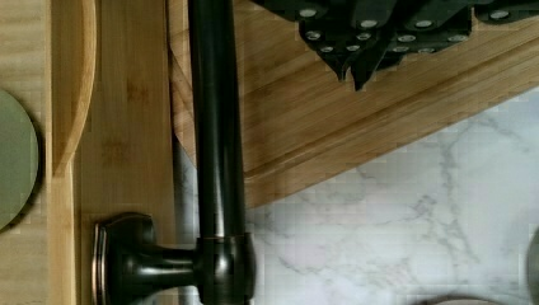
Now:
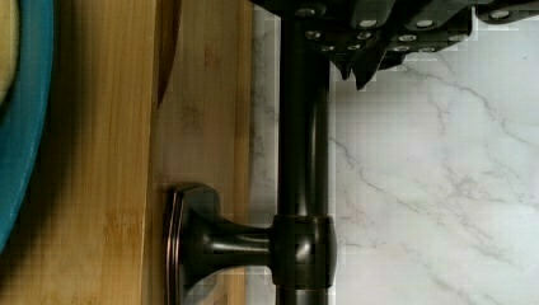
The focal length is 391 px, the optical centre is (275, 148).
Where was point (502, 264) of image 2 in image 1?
hidden
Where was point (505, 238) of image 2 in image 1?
hidden
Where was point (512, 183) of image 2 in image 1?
hidden
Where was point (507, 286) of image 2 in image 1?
hidden
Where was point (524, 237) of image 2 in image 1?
hidden
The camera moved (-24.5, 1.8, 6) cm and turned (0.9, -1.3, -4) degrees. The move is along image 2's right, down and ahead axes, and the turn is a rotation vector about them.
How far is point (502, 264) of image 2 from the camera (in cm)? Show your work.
Match in image 1: hidden, so can't triangulate
Estimated depth ≈ 22.2 cm
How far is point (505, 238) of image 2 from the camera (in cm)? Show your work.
Match in image 1: hidden, so can't triangulate
Estimated depth ≈ 22.3 cm
